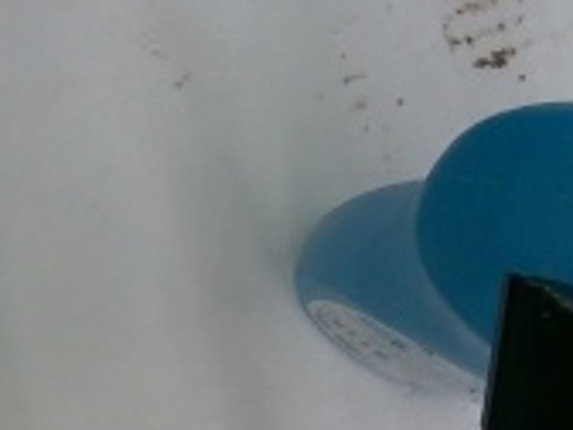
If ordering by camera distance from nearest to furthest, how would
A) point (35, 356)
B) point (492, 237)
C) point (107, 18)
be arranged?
point (492, 237) → point (35, 356) → point (107, 18)

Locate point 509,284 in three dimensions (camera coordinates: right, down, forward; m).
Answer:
(0.028, 0.009, 0.102)

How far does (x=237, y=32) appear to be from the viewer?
0.296 metres

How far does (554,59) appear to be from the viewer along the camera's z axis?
1.027ft

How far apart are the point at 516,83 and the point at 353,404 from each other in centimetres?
13.8

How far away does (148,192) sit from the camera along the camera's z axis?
0.926 feet

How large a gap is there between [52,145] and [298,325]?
0.384 feet

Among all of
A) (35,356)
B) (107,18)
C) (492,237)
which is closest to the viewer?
(492,237)

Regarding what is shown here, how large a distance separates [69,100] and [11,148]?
0.029 metres

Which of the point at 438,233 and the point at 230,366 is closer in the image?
the point at 438,233

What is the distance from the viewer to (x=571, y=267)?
12.1cm

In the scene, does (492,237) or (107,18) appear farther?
(107,18)

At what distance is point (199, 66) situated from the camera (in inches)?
11.51

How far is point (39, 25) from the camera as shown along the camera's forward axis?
28.6 centimetres

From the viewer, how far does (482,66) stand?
0.308 m

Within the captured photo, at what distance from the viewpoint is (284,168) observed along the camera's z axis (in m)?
0.291

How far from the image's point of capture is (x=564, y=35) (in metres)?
0.315

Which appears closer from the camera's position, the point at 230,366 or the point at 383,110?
the point at 230,366

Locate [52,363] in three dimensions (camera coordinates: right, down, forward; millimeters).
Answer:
(-88, 56, 267)

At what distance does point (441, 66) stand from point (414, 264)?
0.169 m

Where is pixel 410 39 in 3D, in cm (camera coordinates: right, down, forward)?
(4.6, -6.7, 30.6)

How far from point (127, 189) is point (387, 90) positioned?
4.20 inches

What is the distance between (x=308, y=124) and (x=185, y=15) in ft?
0.211
